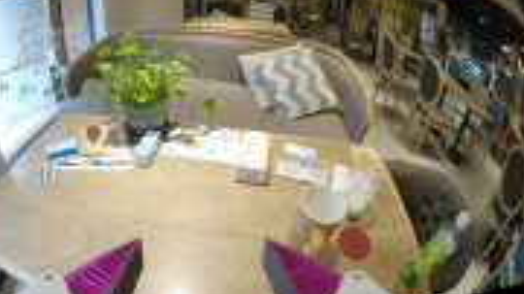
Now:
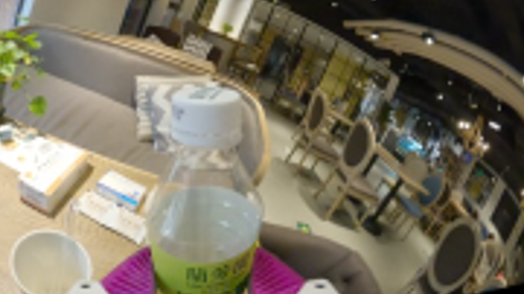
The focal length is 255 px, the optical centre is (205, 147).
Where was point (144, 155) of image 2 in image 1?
[272, 124]
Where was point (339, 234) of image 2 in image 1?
[430, 164]
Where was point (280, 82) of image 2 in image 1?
[344, 26]
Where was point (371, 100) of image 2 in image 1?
[427, 28]
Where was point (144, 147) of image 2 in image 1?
[268, 117]
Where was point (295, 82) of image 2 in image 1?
[355, 22]
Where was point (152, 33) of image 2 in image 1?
[215, 8]
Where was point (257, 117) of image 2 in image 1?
[351, 72]
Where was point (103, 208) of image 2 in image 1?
[294, 169]
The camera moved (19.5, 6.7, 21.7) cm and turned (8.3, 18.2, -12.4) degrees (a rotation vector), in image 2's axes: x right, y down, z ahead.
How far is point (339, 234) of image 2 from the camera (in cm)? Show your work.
In image 1: (430, 164)
Lens distortion: too large to triangulate
Depth ~ 208.1 cm
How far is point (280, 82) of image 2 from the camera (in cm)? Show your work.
In image 1: (344, 26)
Lens distortion: too large to triangulate
Depth ~ 594.6 cm
